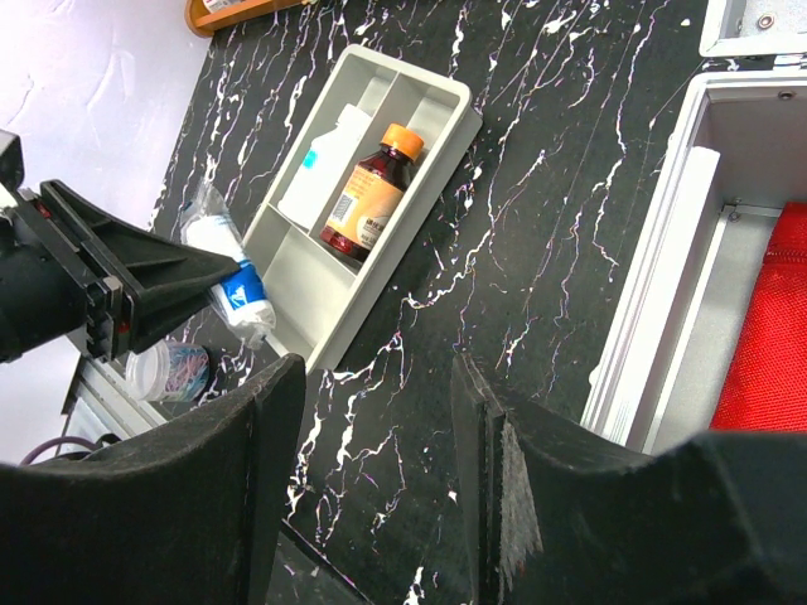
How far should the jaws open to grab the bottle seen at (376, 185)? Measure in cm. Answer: About 3.8 centimetres across.
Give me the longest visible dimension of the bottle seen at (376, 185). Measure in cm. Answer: around 9.9 centimetres
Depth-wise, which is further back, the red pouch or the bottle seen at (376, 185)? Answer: I think the bottle.
